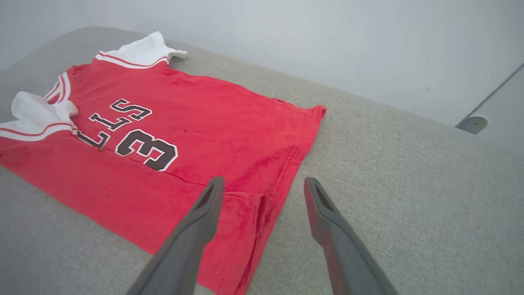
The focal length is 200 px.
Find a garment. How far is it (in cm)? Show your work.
Location: (204, 106)
Edges: (112, 231), (184, 72)
Span in pixels = √((184 - 112)² + (231 - 72)²) = 175 px
True span ≈ 24.2 cm
Distance from the camera = focal length × true span / span in pixels = 200 × 24.2 / 175 = 27.7 cm
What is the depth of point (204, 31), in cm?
56.0
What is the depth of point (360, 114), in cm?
30.1
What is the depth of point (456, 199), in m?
0.223
